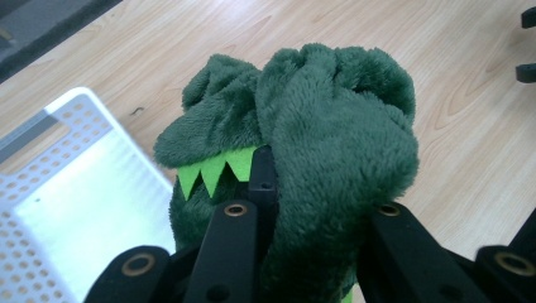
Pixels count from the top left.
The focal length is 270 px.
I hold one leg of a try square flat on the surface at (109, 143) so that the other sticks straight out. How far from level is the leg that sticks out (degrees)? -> 88
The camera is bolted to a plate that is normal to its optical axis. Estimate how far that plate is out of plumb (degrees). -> 72
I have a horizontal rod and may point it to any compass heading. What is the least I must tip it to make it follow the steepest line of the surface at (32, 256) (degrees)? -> 85
